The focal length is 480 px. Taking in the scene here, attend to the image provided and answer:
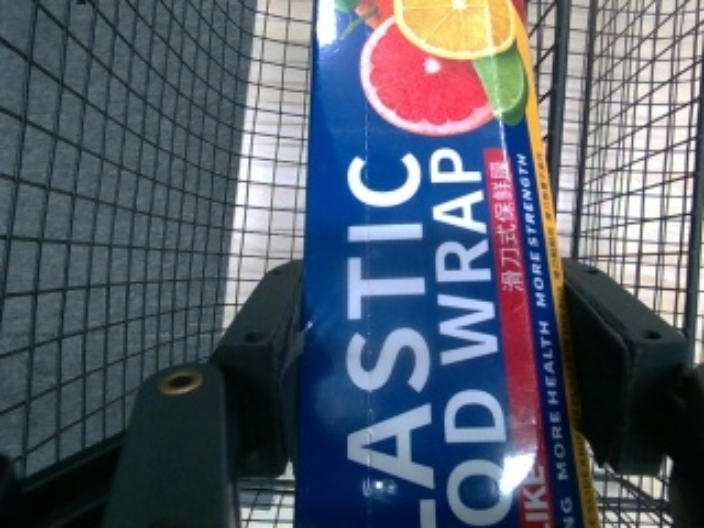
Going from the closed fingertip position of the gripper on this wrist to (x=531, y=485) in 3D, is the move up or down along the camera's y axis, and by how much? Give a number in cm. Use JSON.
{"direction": "down", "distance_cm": 2.4}

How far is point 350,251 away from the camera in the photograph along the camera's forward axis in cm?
7.7

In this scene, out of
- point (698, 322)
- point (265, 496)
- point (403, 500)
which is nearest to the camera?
point (403, 500)

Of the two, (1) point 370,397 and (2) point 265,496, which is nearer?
(1) point 370,397

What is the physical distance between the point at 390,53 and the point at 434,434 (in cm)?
6.5

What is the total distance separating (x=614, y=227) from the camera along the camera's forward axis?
0.288 m

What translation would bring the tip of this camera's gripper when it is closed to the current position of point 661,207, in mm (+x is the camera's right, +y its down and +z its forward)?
(179, -43, 176)

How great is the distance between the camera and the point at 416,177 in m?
0.079

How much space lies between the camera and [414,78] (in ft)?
0.276

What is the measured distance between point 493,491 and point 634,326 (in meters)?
0.031

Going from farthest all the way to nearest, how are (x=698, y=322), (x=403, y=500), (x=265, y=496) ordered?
(x=698, y=322) → (x=265, y=496) → (x=403, y=500)

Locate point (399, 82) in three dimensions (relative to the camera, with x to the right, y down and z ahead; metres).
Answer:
(0.008, -0.032, 0.084)

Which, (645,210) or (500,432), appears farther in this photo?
(645,210)

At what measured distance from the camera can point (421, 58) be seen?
8.5cm

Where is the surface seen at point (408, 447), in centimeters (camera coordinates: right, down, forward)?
(0.8, 2.7, 6.8)

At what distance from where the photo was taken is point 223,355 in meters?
0.069

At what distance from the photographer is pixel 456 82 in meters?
0.083

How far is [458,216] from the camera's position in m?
0.077

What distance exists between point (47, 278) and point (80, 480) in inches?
37.61

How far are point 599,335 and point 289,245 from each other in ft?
0.777

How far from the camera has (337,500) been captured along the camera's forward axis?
0.068 m

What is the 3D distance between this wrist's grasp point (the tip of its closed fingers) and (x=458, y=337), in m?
0.041

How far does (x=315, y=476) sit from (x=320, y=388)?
12mm

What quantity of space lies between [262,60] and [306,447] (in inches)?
10.64

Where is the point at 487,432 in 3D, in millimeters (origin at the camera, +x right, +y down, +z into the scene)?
(20, 24, 68)

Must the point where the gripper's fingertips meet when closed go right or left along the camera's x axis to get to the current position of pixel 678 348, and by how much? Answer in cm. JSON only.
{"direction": "right", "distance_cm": 2.8}

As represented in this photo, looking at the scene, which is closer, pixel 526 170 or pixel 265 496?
pixel 526 170
